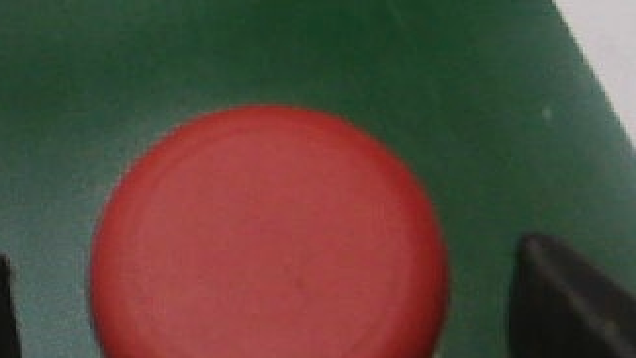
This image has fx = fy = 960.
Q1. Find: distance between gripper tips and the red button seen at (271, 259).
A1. about 1.1 centimeters

